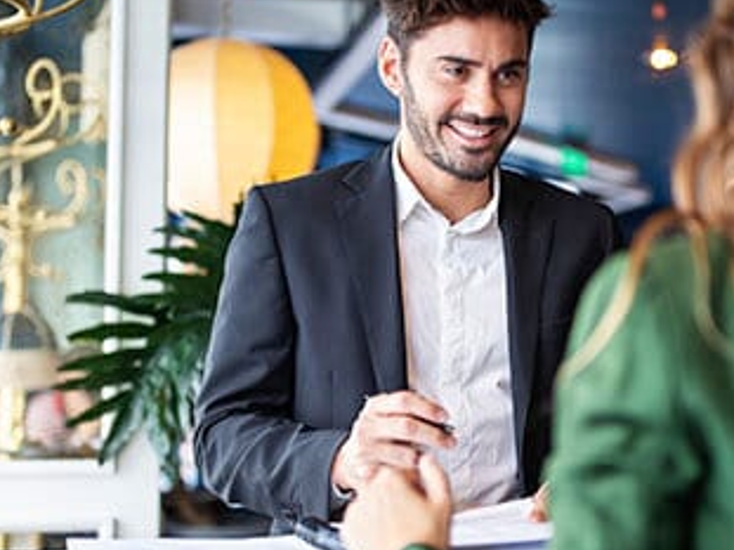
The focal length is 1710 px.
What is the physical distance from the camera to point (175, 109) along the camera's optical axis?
4.17 metres

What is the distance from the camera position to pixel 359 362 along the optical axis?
179 centimetres

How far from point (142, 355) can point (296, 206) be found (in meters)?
1.24

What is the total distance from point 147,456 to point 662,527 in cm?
258

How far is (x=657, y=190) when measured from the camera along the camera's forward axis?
9798 millimetres

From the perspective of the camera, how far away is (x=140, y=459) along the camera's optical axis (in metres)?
3.31

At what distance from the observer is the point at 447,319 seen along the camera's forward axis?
1.85 metres

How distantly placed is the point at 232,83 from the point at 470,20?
237 centimetres

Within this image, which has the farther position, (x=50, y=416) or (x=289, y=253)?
(x=50, y=416)

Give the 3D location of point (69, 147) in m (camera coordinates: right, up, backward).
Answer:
(-0.58, 0.25, -3.37)

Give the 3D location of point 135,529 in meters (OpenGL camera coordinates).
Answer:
(-0.44, -0.49, -3.32)

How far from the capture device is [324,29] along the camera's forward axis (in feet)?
26.8

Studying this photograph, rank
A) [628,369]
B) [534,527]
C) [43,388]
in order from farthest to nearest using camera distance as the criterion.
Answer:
[43,388] → [534,527] → [628,369]

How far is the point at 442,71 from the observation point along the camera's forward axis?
1843 millimetres

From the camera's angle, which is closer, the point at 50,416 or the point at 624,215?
the point at 50,416

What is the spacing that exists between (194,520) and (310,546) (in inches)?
183

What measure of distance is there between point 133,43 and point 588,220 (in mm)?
1574

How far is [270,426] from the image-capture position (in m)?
1.70

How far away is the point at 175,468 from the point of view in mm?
3194

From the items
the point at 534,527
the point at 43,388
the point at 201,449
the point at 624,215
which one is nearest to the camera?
the point at 534,527

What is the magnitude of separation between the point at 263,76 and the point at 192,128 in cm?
22

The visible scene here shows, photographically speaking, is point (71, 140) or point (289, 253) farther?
point (71, 140)

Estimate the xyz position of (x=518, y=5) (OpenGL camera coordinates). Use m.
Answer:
(0.16, 0.29, -1.85)
